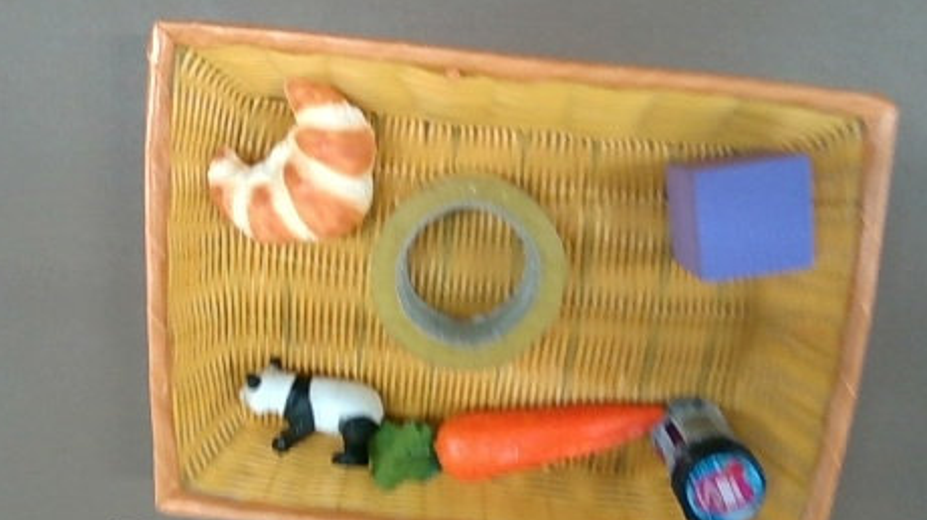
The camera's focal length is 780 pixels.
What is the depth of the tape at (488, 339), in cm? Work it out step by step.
True size ≈ 11.1 cm
Opposite edges: (386, 328), (549, 220)
Apparent size = √((549 − 386)² + (328 − 220)²) = 196 px
Depth = focal length × true size ÷ apparent size = 780 × 11.1 ÷ 196 = 44.2 cm
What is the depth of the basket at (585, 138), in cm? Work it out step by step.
True size ≈ 39.8 cm
Opposite edges: (148, 264), (866, 344)
Apparent size = √((866 − 148)² + (344 − 264)²) = 722 px
Depth = focal length × true size ÷ apparent size = 780 × 39.8 ÷ 722 = 43.0 cm
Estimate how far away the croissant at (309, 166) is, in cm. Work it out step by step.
True size ≈ 9.6 cm
Opposite edges: (245, 232), (362, 112)
Apparent size = √((362 − 245)² + (232 − 112)²) = 168 px
Depth = focal length × true size ÷ apparent size = 780 × 9.6 ÷ 168 = 44.6 cm
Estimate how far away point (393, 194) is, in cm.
48.4
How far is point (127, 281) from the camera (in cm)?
50.4
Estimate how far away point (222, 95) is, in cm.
45.4
